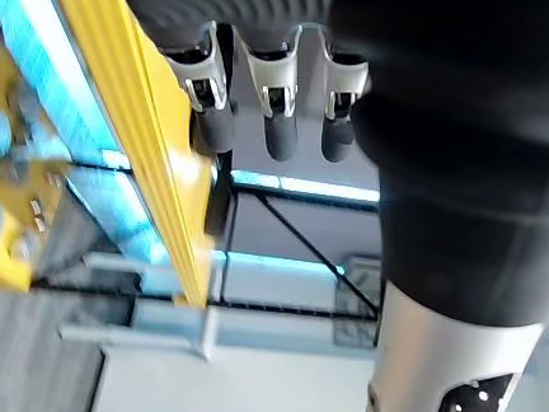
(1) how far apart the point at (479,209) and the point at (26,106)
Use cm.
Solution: 120.4
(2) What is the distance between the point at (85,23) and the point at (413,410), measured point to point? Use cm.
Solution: 33.8
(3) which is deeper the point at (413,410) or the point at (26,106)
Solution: point at (26,106)
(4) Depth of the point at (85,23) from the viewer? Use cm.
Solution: 32.0
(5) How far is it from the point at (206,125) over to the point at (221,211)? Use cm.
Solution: 72.2
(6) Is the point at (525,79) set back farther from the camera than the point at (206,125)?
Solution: Nope
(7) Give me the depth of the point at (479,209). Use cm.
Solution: 5.6
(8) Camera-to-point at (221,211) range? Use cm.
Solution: 88.4
